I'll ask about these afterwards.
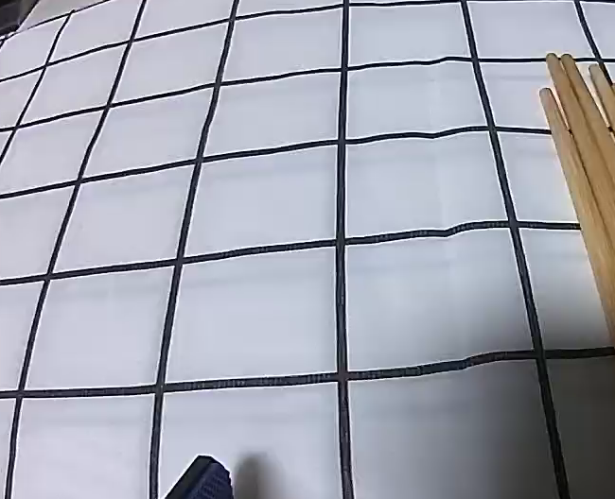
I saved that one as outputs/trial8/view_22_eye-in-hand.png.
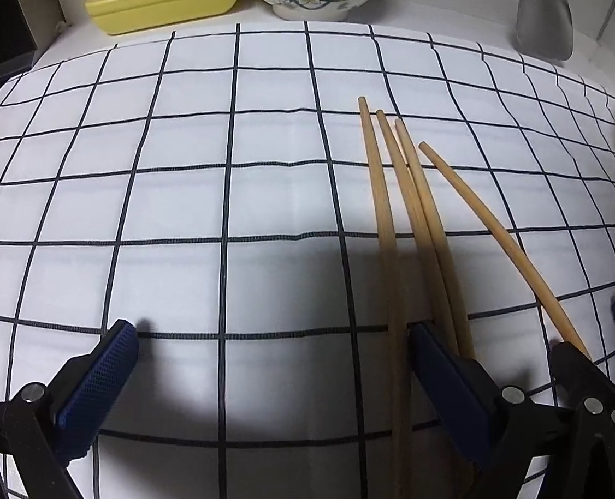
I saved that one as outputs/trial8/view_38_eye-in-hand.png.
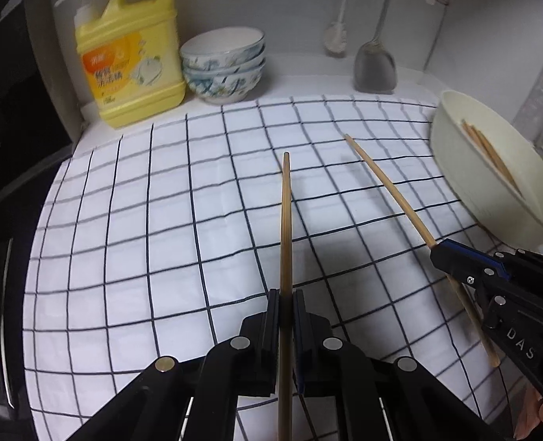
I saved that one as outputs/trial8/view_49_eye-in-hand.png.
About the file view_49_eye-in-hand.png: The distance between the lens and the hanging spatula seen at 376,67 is 32.5 centimeters.
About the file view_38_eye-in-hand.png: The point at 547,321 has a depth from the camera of 12.5 centimeters.
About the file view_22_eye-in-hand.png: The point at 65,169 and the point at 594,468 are 19.3 centimeters apart.
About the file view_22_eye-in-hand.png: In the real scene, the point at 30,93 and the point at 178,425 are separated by 17.9 centimeters, point to point.
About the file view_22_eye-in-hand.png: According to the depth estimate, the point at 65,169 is 20.0 centimeters from the camera.
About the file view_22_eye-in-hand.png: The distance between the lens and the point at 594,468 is 10.6 centimeters.
